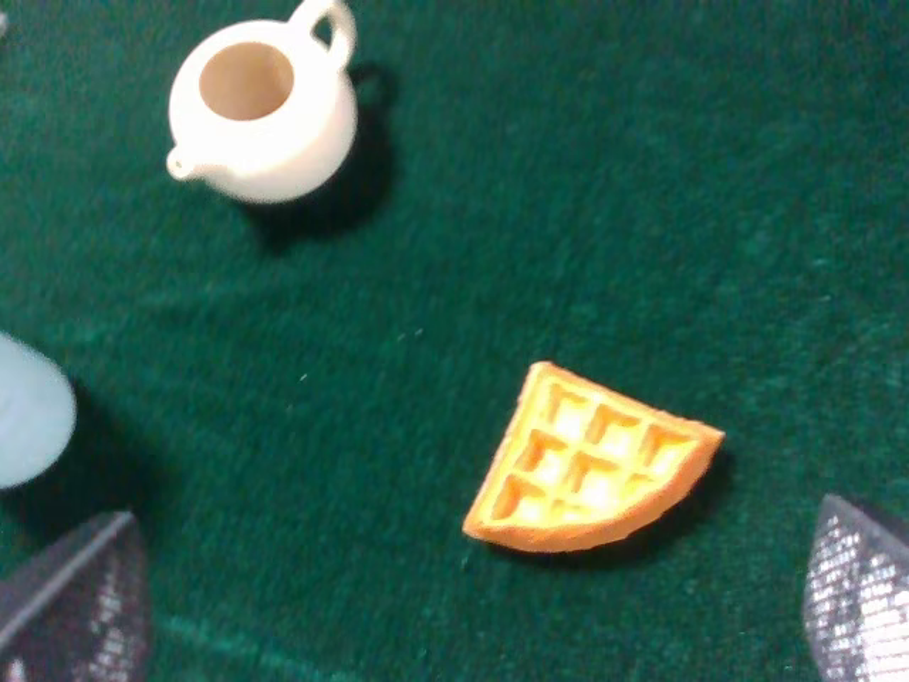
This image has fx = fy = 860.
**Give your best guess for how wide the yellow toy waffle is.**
0.073 metres

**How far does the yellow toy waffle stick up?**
Its top is 0.037 metres up.

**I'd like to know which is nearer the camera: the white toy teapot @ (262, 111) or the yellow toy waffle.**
It's the yellow toy waffle.

